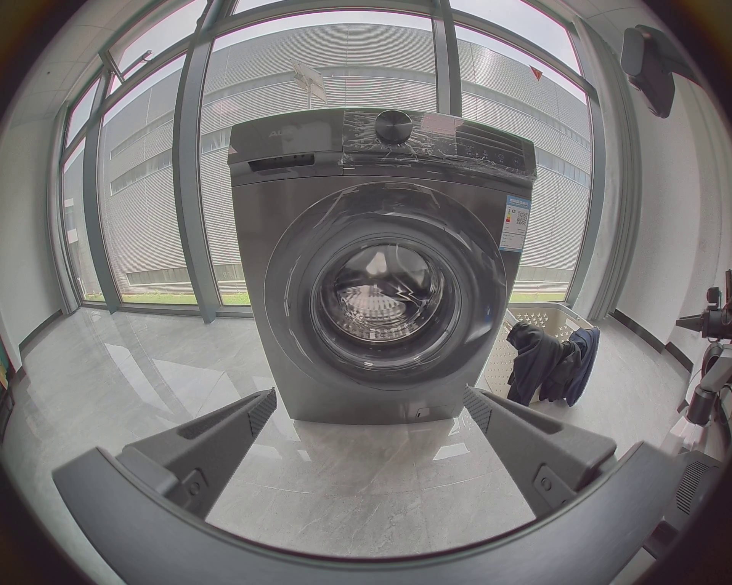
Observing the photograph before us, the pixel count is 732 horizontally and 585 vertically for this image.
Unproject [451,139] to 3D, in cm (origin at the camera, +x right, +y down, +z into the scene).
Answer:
(14.4, -25.6, 26.4)

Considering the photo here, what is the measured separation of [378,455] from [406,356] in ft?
1.163

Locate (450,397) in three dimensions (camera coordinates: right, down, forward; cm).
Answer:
(25.8, 32.0, 53.5)

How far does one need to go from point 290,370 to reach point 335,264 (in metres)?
0.307

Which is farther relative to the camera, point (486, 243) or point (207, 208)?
point (207, 208)

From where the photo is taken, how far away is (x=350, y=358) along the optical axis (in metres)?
0.463

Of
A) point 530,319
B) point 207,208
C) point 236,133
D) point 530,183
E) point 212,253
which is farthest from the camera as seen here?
point 212,253

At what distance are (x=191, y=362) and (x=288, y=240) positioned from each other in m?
0.994

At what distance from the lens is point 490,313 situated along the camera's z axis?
0.409 meters

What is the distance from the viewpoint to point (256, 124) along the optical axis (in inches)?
9.88

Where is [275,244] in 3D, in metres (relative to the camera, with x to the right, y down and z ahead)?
(-0.169, -0.089, 0.347)

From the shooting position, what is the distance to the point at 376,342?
0.512 m

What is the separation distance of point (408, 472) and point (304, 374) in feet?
1.398

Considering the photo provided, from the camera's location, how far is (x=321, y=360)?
0.459m

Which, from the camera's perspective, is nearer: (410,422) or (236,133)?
(236,133)

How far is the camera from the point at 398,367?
0.468m

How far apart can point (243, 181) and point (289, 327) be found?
11.85 inches

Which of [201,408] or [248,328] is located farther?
[248,328]

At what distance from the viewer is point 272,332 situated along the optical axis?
416mm

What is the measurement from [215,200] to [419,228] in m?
1.274

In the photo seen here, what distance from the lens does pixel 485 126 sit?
0.254 meters

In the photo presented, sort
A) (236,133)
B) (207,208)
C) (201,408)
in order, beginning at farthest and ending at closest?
(207,208) → (201,408) → (236,133)

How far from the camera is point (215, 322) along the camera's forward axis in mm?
1141
